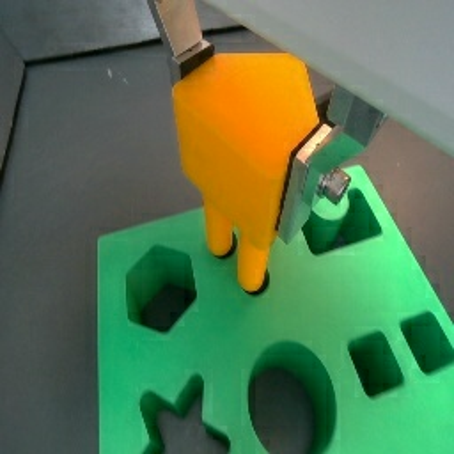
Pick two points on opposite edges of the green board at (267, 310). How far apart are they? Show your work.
Real size ~ 23.5 cm
Edge pixels: (100, 310), (442, 310)
Size in the image = 442 - 100 = 342 px
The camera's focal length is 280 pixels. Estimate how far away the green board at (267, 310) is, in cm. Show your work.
Distance from the camera = focal length * real size / size in the image = 280 * 23.5 / 342 = 19.2 cm
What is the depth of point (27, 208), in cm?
29.1
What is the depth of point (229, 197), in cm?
13.6
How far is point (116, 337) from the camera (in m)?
0.182
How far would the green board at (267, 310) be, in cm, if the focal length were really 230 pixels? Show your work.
Distance from the camera = focal length * real size / size in the image = 230 * 23.5 / 342 = 15.8 cm
